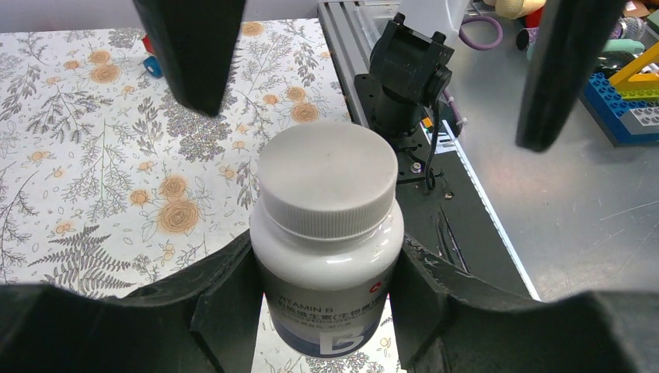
Now find how far the spot at (282,224) is from the spot at (637,141).
(A) 0.439 metres
(B) 0.629 metres
B
Now find how far the spot at (368,311) is from the spot at (66,235).
(A) 0.590 metres
(B) 0.390 metres
B
Now find how far the spot at (377,182) is from the spot at (321,136).
0.024 metres
distance camera the spot at (66,235)
(A) 0.360 metres
(B) 0.244 metres
A
